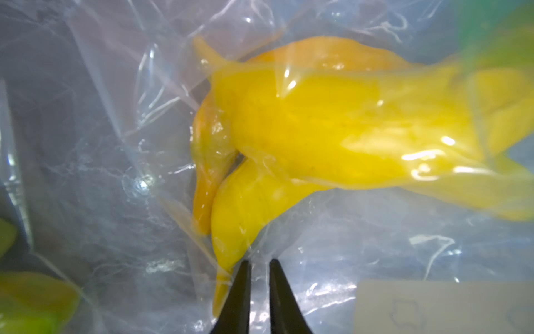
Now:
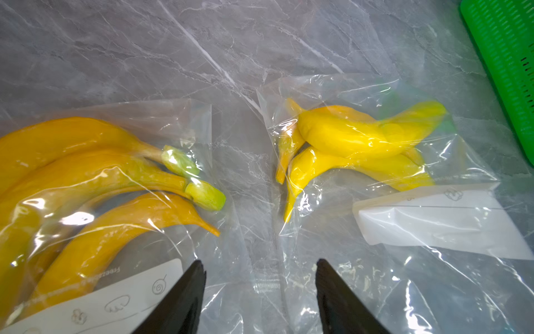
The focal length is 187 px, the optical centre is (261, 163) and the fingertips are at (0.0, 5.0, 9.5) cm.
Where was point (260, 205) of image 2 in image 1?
[178, 283]
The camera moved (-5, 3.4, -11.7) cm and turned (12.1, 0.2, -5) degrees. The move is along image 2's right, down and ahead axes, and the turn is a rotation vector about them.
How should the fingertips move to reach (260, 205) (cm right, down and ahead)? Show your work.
Match in image 1: (178, 283)
Lens distortion: small
With the camera's turn undone = (178, 283) rotated by (-12.1, -0.2, 5) degrees = (148, 339)
Parallax in y = 339 - 205 = 134 px
Pixels from centre = 339 - 163 = 176 px
Depth = (focal length * move down - pixels from centre * move ahead) / parallax = (187 * 3.4 - 176 * (-11.7)) / 134 = (635.8 - (-2059.2)) / 134 = 2695 / 134 = 20.1 cm
Right of the camera ~ -0.2 cm
Down from the camera ~ 4.2 cm
Offset = (right, down, depth) - fingertips = (-0.2, 4.2, 20.1) - (0.0, 5.0, 9.5) = (-0.2, -0.8, 10.6) cm
Would closing now pinch that exact spot? no
